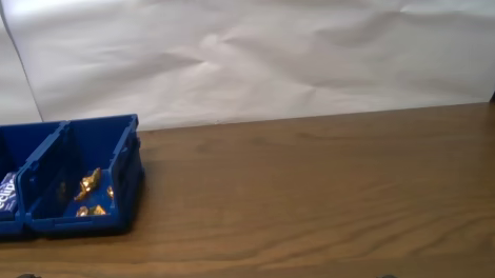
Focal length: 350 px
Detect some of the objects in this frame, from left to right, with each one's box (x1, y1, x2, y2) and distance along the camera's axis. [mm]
- blue plastic bin: [18, 115, 144, 236], 394 mm
- gold wrapped candy: [75, 167, 101, 201], 458 mm
- gold wrapped candy: [76, 205, 106, 217], 414 mm

